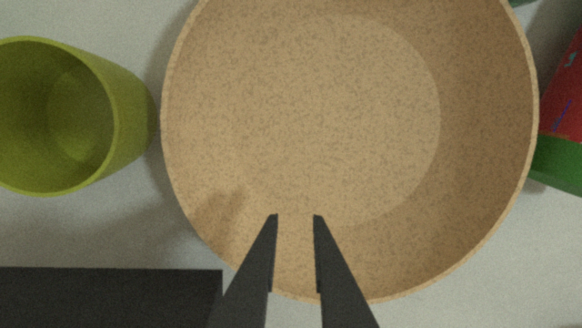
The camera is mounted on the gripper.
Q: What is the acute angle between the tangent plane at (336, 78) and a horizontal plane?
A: 0 deg.
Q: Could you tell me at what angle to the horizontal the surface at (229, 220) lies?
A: 59 deg.
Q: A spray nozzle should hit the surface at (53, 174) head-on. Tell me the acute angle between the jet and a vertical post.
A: 88 deg.
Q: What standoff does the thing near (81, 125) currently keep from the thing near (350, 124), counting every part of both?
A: 0.010 metres.
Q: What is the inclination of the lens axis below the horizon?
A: 80 deg.
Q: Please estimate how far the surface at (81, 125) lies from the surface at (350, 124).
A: 0.119 metres.
